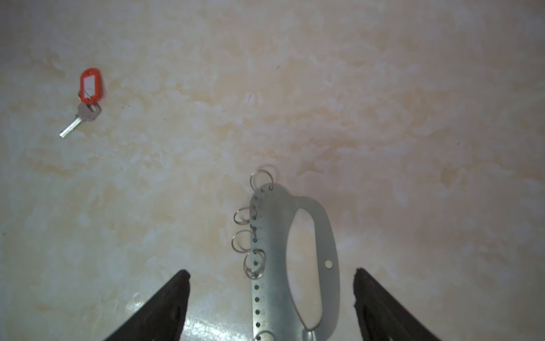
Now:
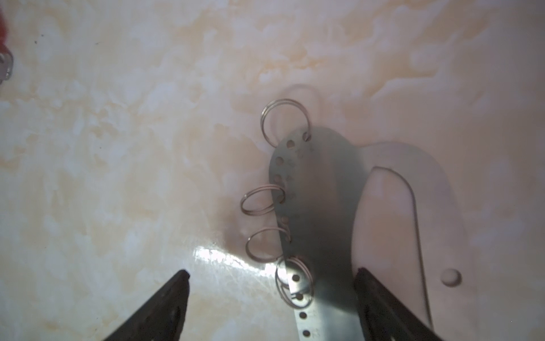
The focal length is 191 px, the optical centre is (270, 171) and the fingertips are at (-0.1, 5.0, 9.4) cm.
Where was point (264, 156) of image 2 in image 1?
[248, 194]
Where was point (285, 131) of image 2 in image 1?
[260, 184]
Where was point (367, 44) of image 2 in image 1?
[299, 155]
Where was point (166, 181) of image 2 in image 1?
[187, 200]
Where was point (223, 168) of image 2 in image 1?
[224, 197]
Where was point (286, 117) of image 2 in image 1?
[262, 177]
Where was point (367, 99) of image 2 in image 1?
[298, 176]
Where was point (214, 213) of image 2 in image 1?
[213, 222]
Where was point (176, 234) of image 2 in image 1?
[185, 233]
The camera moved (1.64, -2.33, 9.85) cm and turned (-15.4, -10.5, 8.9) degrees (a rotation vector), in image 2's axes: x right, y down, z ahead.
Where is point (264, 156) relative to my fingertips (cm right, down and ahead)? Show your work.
Match in image 1: (248, 194)
Lens distortion: small
With the camera's turn undone = (248, 194) rotated by (15.4, 10.5, -8.9) degrees = (283, 143)
Disparity in x = 283 - 264 = 19 px
Pixels from centre = 283 - 270 = 13 px
Depth = (focal length * move right - pixels from centre * move ahead) / disparity = (191 * 1.64 - 13 * 9.85) / 19 = (313.24 - 128.05) / 19 = 185.19 / 19 = 9.7 cm
Right of the camera = (x - centre x) * depth / focal length = (264 - 270) * 9.7 / 191 = -0.3 cm
Down from the camera = (y - centre y) * depth / focal length = (156 - 171) * 9.7 / 191 = -0.8 cm
From the fingertips = (right, down, depth) - fingertips = (-0.3, -0.8, 9.7) - (-0.1, 5.0, 9.4) = (-0.2, -5.8, 0.3) cm
Is that point where the fingertips would close? no
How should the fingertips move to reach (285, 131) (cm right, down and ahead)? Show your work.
Match in image 1: (260, 184)
Lens distortion: small
With the camera's turn undone = (260, 184) rotated by (15.4, 10.5, -8.9) degrees = (293, 131)
Disparity in x = 293 - 285 = 8 px, too small to triangulate
Depth by eye ~ 9.8 cm
Right of the camera ~ 0.8 cm
Down from the camera ~ -1.9 cm
From the fingertips = (right, down, depth) - fingertips = (0.8, -1.9, 9.8) - (-0.1, 5.0, 9.4) = (0.9, -6.9, 0.4) cm
Is that point where the fingertips would close? no
